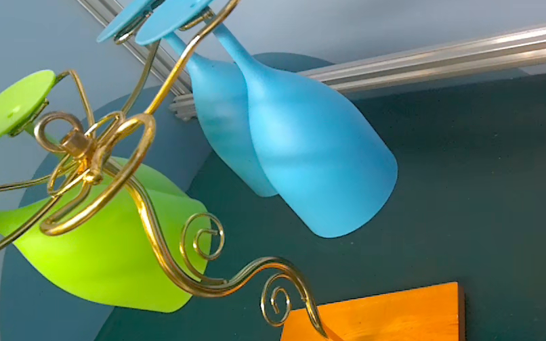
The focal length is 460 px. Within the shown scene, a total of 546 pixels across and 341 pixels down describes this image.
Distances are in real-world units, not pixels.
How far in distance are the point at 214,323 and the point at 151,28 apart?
461 millimetres

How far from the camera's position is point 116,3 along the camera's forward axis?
0.88m

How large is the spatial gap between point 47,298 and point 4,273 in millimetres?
72

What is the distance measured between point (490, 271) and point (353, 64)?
0.36 metres

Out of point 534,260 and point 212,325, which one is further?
point 212,325

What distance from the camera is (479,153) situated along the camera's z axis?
50.8 cm

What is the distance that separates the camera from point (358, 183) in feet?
0.99

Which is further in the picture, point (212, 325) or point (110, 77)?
point (110, 77)

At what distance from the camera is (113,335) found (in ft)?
2.62

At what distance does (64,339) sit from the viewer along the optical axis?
0.87 m

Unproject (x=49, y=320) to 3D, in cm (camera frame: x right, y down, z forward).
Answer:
(-34.3, 22.9, 85.5)

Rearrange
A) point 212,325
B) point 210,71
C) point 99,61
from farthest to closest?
point 99,61, point 212,325, point 210,71

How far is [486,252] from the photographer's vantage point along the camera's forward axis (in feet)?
1.41

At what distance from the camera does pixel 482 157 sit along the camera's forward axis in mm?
501

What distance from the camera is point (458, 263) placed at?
445mm

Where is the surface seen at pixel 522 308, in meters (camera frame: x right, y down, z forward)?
(0.226, 0.119, 0.373)

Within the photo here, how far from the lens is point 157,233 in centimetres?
31.1

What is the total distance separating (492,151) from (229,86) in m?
0.32

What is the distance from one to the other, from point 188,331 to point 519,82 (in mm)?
546

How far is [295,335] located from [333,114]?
30.1 centimetres

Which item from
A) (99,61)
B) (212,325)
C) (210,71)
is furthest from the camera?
(99,61)

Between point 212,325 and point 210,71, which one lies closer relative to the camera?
point 210,71

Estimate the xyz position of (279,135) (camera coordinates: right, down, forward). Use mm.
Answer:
(7, -21, 296)
